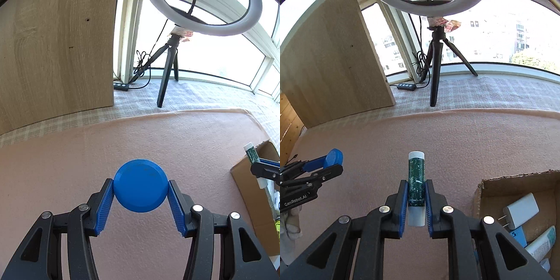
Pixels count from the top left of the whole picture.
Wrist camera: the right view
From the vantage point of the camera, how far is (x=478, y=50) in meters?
0.336

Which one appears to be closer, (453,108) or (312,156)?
(453,108)

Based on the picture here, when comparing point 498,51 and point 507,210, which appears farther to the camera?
point 498,51

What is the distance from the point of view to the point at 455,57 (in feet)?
1.221

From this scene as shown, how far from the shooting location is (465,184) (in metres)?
0.191

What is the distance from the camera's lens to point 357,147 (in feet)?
1.008

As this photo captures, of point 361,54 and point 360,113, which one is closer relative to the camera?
point 361,54

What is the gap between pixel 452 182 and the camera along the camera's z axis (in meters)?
0.200

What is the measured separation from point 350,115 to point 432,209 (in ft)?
1.458

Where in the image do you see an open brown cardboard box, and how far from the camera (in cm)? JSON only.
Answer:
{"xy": [523, 175], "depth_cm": 11.5}

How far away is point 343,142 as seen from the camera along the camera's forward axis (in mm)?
340

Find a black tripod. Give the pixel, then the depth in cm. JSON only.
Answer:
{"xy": [435, 64], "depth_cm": 26.9}

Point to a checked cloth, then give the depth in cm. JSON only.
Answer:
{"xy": [501, 95], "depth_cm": 28.8}

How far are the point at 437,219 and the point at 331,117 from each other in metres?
0.533

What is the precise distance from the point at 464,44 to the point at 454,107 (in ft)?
0.804

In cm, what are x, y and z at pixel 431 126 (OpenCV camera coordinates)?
(2.4, -2.9, 28.0)

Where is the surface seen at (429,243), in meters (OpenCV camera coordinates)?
(0.015, 0.151, 0.151)

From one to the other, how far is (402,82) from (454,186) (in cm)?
38.0

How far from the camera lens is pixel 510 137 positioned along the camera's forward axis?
0.213 meters

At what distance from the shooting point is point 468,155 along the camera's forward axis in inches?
8.59

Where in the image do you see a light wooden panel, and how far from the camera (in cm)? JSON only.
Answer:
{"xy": [329, 71], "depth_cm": 29.8}
